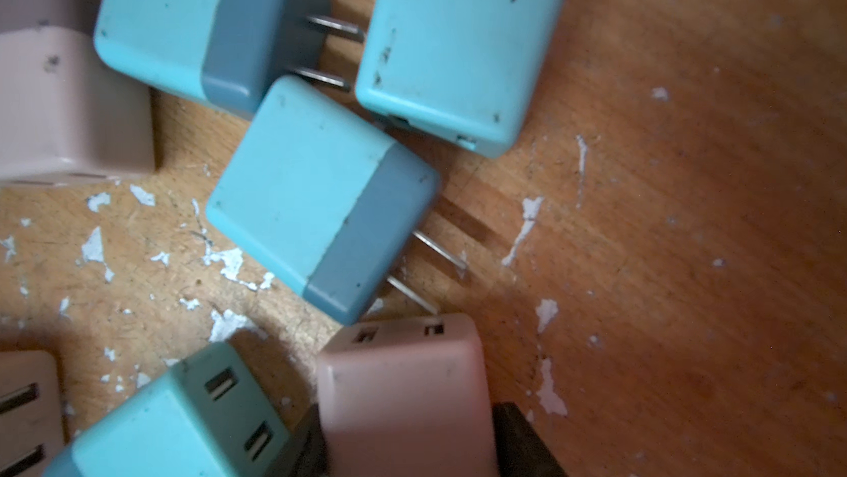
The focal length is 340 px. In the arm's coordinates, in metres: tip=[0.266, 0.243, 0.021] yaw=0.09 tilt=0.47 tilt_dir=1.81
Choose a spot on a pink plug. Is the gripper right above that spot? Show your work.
Pink plug: at (403, 380)
Where the gripper would land: (415, 422)
Offset right in the picture ≈ -0.001 m
Offset up in the picture ≈ 0.018 m
Picture right, in the arm's axes = (cos(yaw), sin(yaw)) = (cos(0.09), sin(0.09)) = (0.996, 0.090)
Picture up, in the arm's axes = (-sin(yaw), cos(yaw)) = (-0.090, 0.996)
Move = offset right · picture right + offset up · picture up = -0.001 · (0.996, 0.090) + 0.018 · (-0.090, 0.996) = (-0.003, 0.018) m
Goal = tip + move = (0.266, 0.243) + (-0.003, 0.018) = (0.263, 0.261) m
Length of the move = √((-0.003)² + 0.018²) = 0.018 m
Lined up (within 0.02 m)? 0.018 < 0.02, so yes
